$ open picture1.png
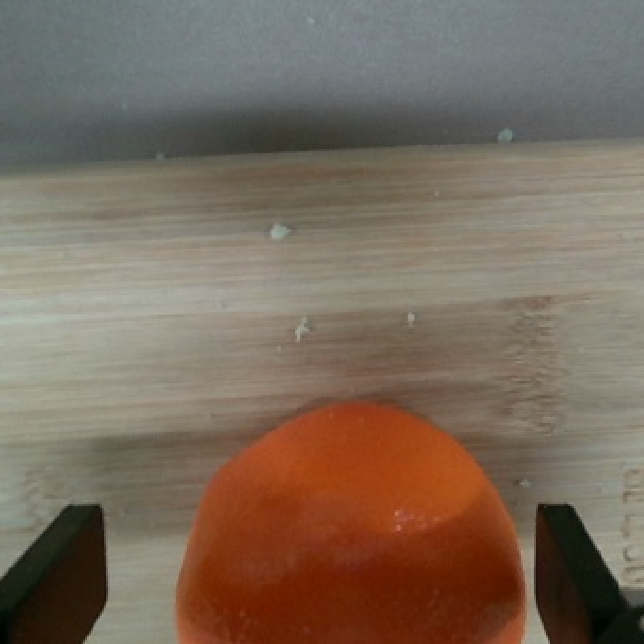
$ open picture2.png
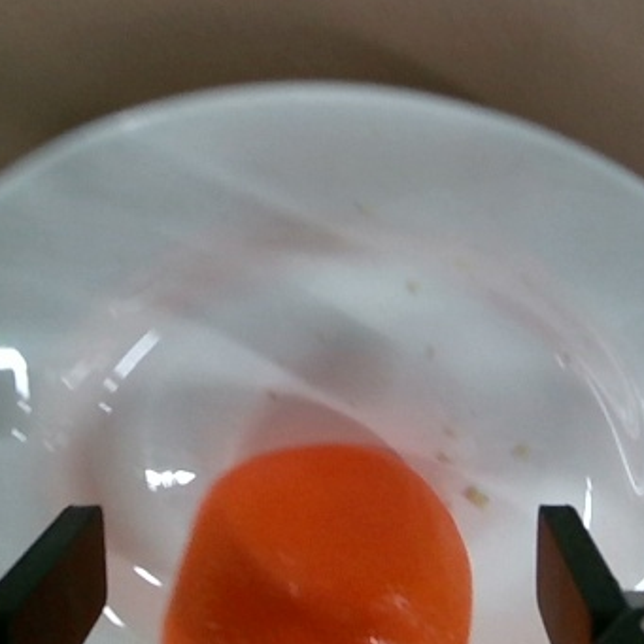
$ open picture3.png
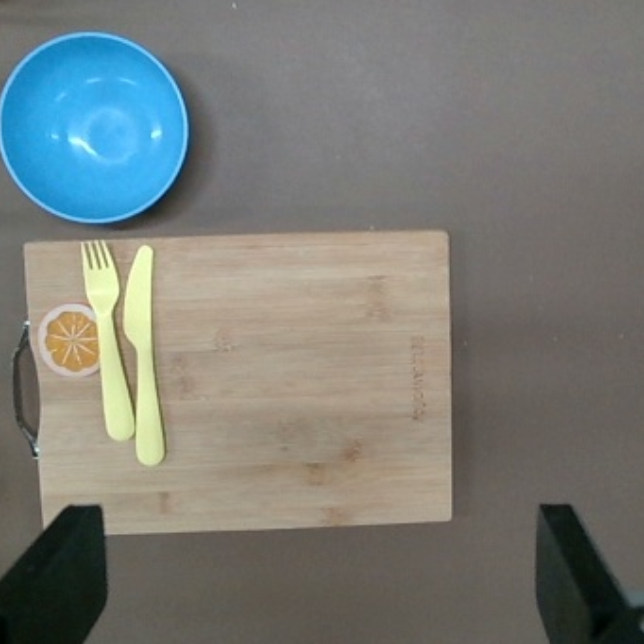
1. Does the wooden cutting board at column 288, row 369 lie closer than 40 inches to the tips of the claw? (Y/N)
Y.
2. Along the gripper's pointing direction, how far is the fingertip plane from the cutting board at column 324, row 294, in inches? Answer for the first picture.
Roughly 0.5 inches.
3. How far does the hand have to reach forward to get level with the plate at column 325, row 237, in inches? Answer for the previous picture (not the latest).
About 0.3 inches.
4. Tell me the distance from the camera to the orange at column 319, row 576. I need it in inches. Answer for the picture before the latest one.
The orange at column 319, row 576 sits about 6.3 inches away.
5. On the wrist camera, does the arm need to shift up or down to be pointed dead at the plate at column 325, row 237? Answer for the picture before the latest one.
Looks like up.
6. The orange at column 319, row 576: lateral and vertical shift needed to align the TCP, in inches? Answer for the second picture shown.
I'd say 0.0 inches left and 0.4 inches down.
